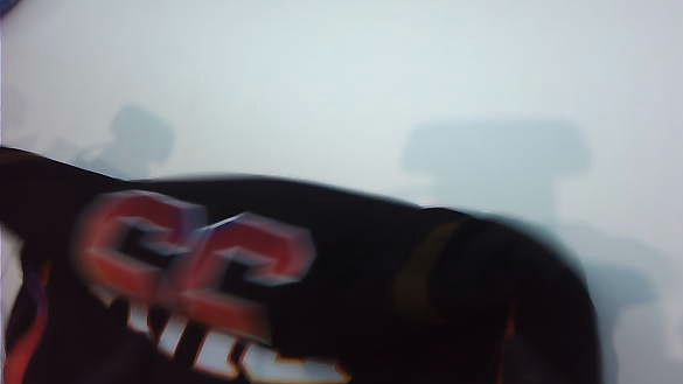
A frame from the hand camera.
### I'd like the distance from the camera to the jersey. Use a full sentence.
The jersey is at a depth of 10.1 in.

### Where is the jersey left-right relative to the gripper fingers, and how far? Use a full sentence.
To line the gripper up with the jersey, it needs to move 1.4 in to the left.

